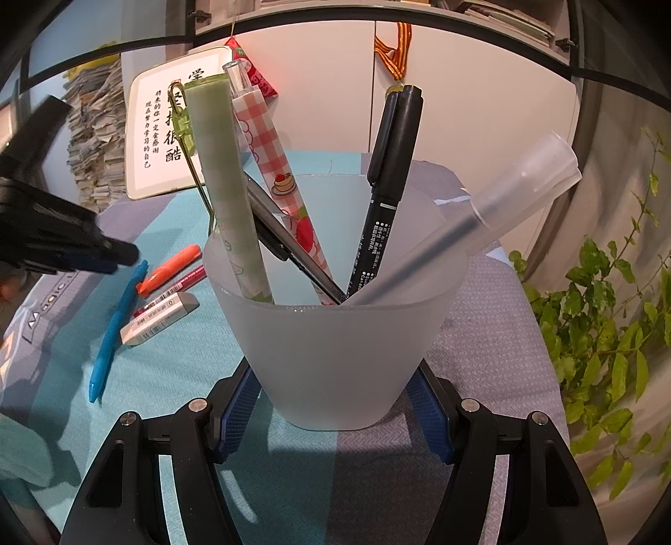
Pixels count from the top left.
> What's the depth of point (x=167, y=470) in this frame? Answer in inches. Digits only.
3.3
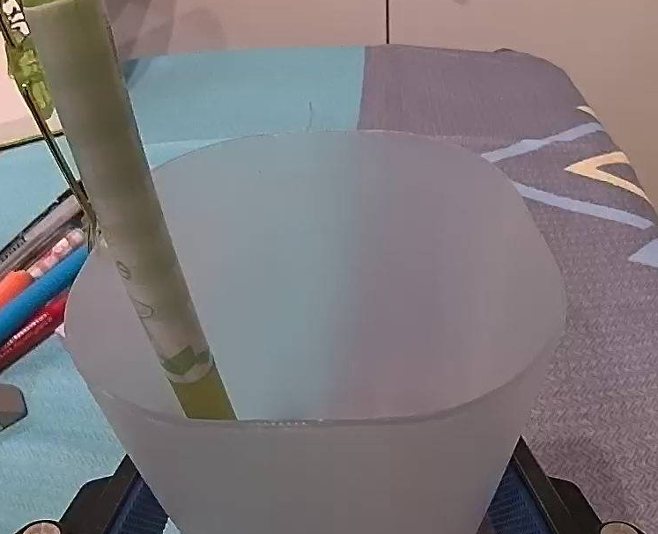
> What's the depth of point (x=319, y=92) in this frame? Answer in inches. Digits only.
14.1
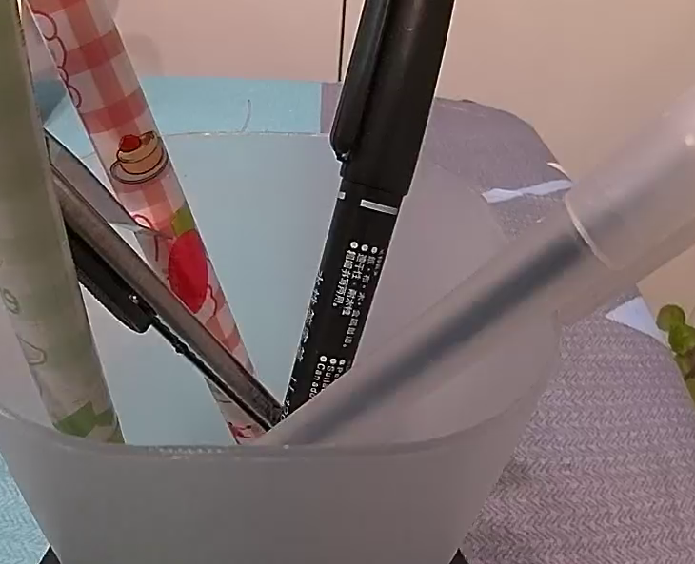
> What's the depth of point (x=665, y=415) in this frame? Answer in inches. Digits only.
7.5
